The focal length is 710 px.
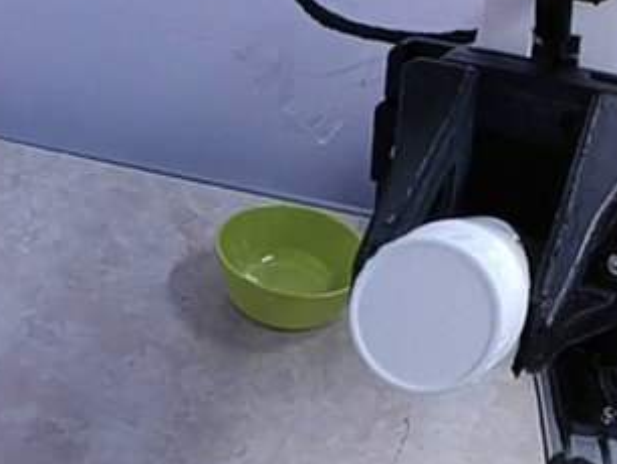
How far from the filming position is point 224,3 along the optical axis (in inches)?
25.71

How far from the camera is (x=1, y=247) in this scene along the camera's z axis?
0.528 meters

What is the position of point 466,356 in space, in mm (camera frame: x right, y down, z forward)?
(28, 22, 122)

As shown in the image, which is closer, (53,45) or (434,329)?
(434,329)

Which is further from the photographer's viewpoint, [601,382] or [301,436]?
[601,382]

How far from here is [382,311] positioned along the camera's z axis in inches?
5.04

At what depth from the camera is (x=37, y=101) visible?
0.733 m

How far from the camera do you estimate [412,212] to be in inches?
6.27

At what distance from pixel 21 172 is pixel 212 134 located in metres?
0.205

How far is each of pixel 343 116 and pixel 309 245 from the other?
0.195m

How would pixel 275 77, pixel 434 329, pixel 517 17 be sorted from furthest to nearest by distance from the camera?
pixel 275 77
pixel 517 17
pixel 434 329

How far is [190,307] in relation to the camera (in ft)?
1.687

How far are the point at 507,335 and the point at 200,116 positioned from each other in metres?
0.630

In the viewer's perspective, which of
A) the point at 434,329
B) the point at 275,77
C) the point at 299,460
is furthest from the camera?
the point at 275,77

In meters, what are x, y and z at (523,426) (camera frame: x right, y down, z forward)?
(0.149, 0.135, 0.469)

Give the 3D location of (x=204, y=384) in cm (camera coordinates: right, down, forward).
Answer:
(-6.6, 10.0, 45.4)

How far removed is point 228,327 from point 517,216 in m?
0.327

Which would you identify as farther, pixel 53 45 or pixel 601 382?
pixel 53 45

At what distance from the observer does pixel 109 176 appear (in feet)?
2.108

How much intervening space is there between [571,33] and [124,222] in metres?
0.458

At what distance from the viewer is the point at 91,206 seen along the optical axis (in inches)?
23.52

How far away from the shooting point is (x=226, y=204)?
639mm

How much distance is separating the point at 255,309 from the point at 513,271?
1.224ft
